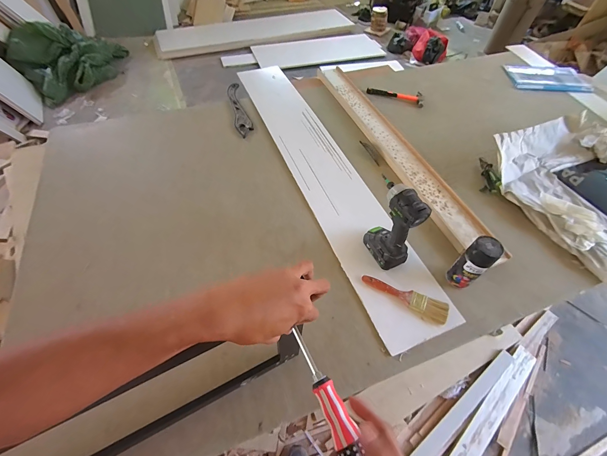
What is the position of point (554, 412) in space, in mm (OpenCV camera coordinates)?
(1083, 795, 1232)

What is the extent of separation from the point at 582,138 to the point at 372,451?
140.1 cm

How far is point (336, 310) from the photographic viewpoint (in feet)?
2.350

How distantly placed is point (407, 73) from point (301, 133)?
2.158 feet

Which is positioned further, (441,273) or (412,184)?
(412,184)

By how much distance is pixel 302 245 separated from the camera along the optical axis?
816mm

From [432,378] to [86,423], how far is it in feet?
4.149

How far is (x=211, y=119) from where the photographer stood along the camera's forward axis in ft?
3.639

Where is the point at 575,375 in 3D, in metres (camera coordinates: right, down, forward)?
(1.257, 0.680, 1.320)

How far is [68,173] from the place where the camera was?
0.943 metres

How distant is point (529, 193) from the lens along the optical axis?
92.0 cm

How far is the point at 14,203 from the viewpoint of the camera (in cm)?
114.6

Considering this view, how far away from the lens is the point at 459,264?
2.370ft

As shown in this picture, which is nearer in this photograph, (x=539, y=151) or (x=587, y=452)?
(x=539, y=151)

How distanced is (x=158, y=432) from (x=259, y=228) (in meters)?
0.510

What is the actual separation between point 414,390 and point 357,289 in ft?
2.714

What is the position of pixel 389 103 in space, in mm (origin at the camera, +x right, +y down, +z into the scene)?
(371, -538, 1239)

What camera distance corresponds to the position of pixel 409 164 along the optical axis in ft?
3.289

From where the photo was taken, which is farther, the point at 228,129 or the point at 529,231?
the point at 228,129

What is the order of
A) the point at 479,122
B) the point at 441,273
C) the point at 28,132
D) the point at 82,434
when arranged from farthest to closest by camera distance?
the point at 28,132
the point at 479,122
the point at 441,273
the point at 82,434

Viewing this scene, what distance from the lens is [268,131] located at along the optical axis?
1.113 metres

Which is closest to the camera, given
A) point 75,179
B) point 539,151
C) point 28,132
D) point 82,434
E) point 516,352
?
point 82,434

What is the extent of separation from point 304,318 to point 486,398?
1368 mm
